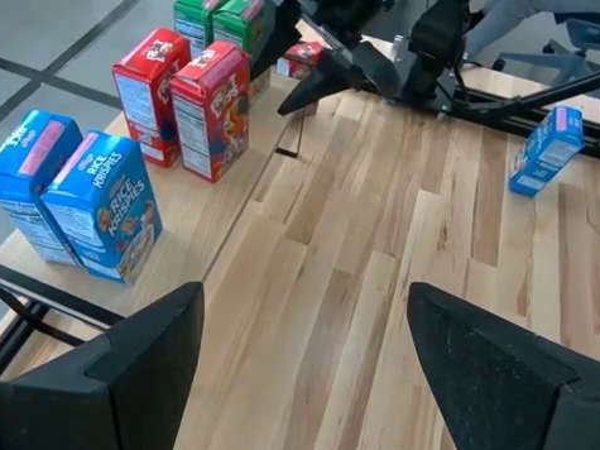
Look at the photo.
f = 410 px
With the green cereal box at [248, 23] as the fixed target, is the blue box at [23, 166] moved down or up in the image?
Options: up | down
-> up
To get to the blue box at [23, 166], what vertical direction in the photo does the red box at [211, 82] need to move in?
Options: up | down
-> down
If the red box at [211, 82] stays put, which way does the blue box at [23, 166] go to reach it, right or left?
Options: right | left
-> right
